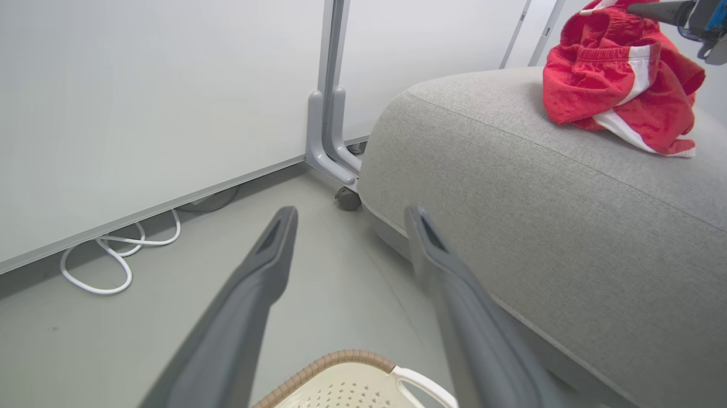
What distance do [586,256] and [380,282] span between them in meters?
0.342

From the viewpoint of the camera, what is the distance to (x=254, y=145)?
0.610 meters

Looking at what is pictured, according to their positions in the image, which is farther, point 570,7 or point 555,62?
point 570,7

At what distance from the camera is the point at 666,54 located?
31.7 cm

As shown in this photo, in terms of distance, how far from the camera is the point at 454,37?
95.5cm

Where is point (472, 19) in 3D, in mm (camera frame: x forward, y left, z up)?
(974, -385, 655)

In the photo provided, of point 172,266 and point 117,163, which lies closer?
point 117,163

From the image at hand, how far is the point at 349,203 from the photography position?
0.709m

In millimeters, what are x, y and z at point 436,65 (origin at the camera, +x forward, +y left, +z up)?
(976, -256, 486)

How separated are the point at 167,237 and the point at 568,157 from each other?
0.680 m

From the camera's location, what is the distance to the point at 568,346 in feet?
1.192

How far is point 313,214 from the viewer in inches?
26.99

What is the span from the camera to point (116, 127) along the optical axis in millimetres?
403

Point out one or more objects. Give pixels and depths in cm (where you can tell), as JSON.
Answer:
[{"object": "white cable", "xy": [120, 249]}, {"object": "clothing", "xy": [617, 90], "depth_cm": 30.2}, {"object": "castor", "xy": [342, 196], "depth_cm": 69.3}]

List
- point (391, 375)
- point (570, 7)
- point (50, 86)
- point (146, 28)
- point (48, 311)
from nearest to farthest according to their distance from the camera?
point (391, 375) < point (50, 86) < point (146, 28) < point (48, 311) < point (570, 7)

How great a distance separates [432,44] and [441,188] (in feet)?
2.278

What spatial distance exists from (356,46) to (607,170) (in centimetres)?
58.7

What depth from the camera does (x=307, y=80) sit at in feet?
2.047
